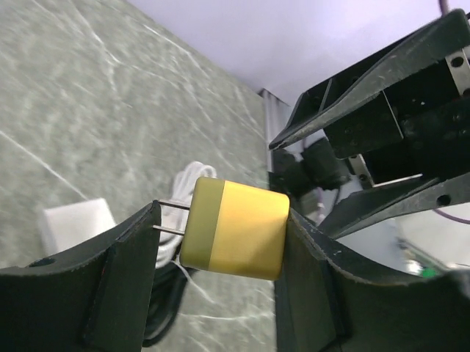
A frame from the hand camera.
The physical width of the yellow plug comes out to 0.043 meters.
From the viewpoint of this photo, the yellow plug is 0.123 meters away.
